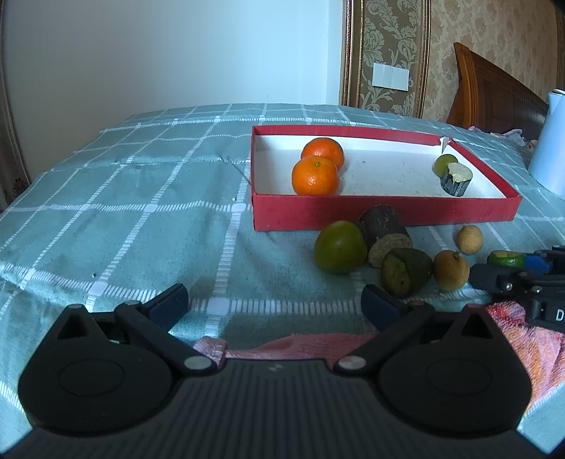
For point (188, 49) and point (83, 228), which is farther from the camera?
1. point (188, 49)
2. point (83, 228)
Answer: 1
Can you measure point (416, 110) to point (188, 49)?
1. 88.3 centimetres
2. 51.4 centimetres
Answer: 1
is point (255, 84) further away than 40 centimetres from cam
1. Yes
2. No
Answer: 1
What distance separates point (258, 171) from the camera?
1. 4.0 centimetres
2. 7.8 centimetres
3. 28.7 centimetres
4. 14.9 centimetres
Answer: 3
Depth-wise, which is further back, point (416, 110) or point (302, 304)?
1. point (416, 110)
2. point (302, 304)
Answer: 1
Could you work out the distance between point (302, 304) and point (255, 84)?
1. 57.9 centimetres
2. 165.5 centimetres
3. 116.6 centimetres
4. 82.1 centimetres
Answer: 4
Could you estimate how far point (321, 143) is from the camera?
1. 25.2 centimetres
2. 117.2 centimetres
3. 54.3 centimetres
4. 252.9 centimetres
Answer: 1
